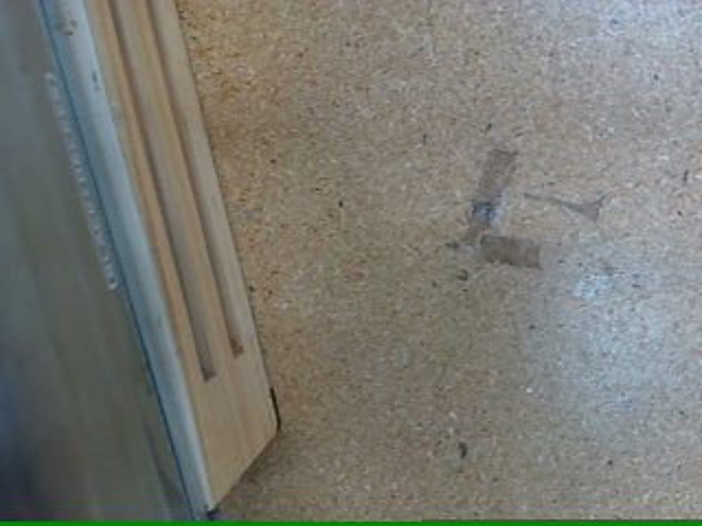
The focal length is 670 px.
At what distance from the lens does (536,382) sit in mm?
273

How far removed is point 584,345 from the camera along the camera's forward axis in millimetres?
265

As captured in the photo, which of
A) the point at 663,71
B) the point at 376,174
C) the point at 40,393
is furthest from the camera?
the point at 376,174

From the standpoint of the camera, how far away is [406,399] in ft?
0.95

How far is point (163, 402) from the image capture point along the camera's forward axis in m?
0.23

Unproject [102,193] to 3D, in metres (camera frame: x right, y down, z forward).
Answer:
(-0.086, -0.022, 0.222)

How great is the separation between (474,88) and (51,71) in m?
0.15

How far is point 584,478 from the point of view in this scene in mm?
277

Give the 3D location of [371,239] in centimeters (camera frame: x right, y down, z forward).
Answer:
(0.4, -0.9, 27.8)

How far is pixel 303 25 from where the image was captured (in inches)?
10.47

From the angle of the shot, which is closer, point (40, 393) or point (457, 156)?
point (40, 393)

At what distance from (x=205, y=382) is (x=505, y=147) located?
145 mm

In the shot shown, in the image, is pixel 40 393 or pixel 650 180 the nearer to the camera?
pixel 40 393

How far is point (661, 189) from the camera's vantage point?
9.68 inches

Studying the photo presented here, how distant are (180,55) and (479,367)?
0.18 metres

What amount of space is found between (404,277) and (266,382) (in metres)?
0.08

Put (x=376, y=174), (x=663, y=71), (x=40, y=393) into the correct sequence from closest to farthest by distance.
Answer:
1. (x=40, y=393)
2. (x=663, y=71)
3. (x=376, y=174)

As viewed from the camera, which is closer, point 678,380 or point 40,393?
point 40,393

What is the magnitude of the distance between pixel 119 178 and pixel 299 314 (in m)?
0.10

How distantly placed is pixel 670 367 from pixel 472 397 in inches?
3.02

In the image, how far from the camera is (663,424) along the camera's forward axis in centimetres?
26.4

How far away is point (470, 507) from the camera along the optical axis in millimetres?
293

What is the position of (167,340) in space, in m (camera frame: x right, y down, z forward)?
(-0.068, 0.028, 0.235)
